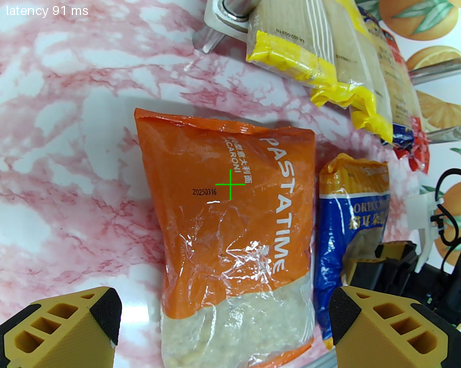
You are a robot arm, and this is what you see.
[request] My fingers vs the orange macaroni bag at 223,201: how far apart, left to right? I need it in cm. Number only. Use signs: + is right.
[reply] +0.8
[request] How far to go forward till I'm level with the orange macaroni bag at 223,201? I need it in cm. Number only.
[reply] 8.0
